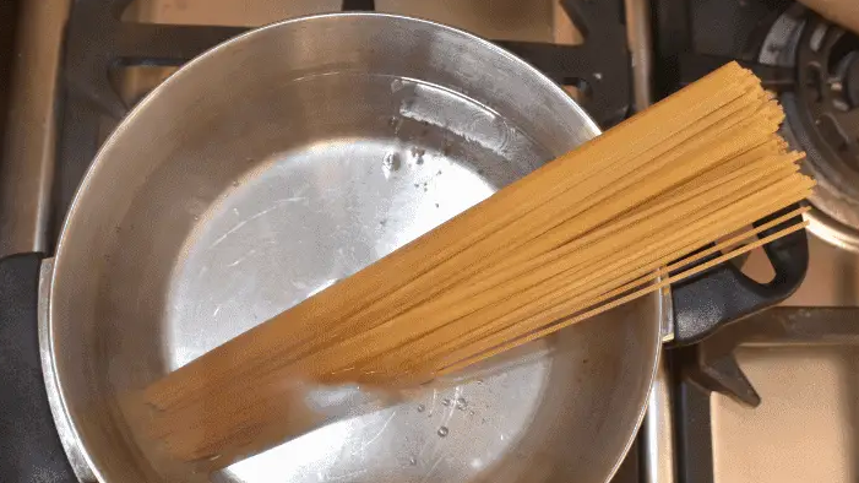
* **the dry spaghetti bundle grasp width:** 0.050 m
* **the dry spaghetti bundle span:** 0.246 m
